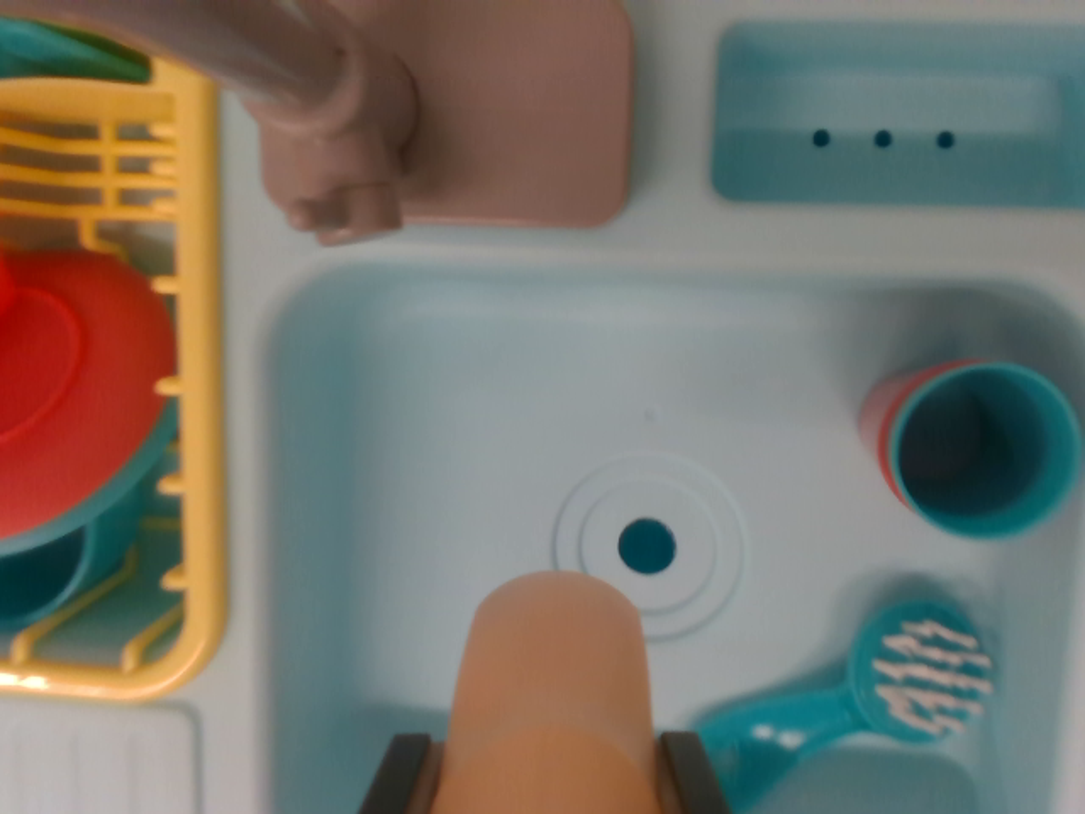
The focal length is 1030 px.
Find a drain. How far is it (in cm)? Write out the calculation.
Position in the image: (646, 546)
Edge pixels: (626, 526), (667, 567)
Size in the image = √((667 - 626)² + (567 - 526)²) = 58 px
Physical size ≈ 1.8 cm
Distance from the camera = focal length · physical size / size in the image = 1030 · 1.8 / 58 = 32.0 cm
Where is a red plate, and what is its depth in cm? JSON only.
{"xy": [77, 399], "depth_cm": 27.7}
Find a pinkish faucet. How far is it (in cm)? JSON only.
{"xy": [339, 119], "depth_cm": 19.2}
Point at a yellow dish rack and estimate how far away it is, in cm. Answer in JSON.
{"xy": [187, 424], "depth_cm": 25.8}
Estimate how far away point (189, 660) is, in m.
0.27
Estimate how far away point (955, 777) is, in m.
0.32
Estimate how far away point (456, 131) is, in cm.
23.0
